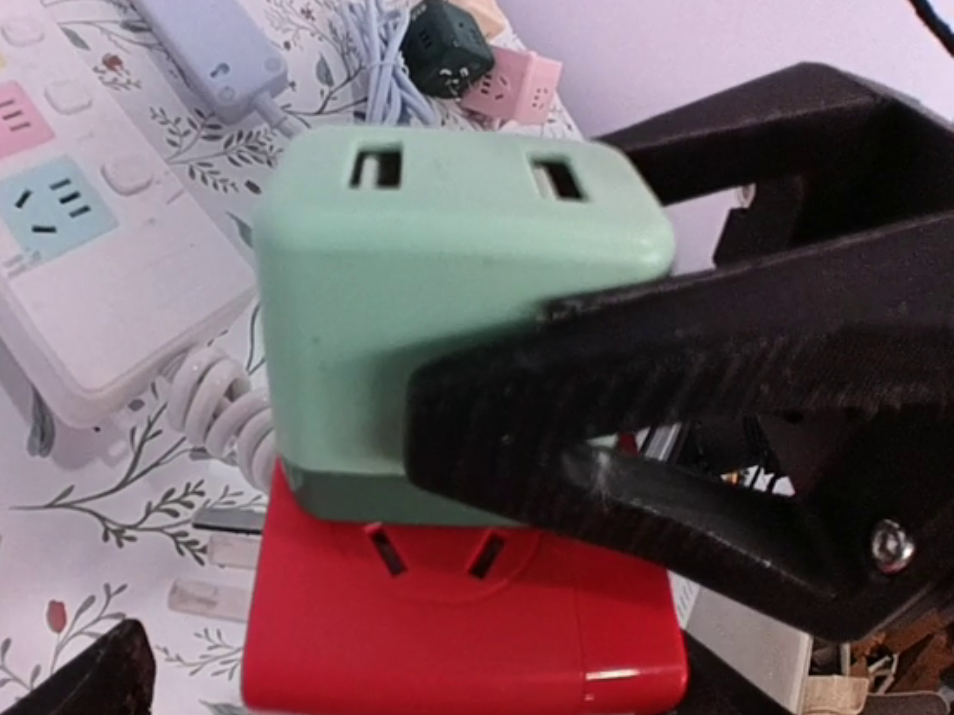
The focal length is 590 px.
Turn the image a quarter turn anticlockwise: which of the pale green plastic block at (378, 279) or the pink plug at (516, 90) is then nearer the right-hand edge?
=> the pale green plastic block
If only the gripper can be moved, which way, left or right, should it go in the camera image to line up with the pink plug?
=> right
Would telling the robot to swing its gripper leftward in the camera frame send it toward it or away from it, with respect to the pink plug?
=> away from it
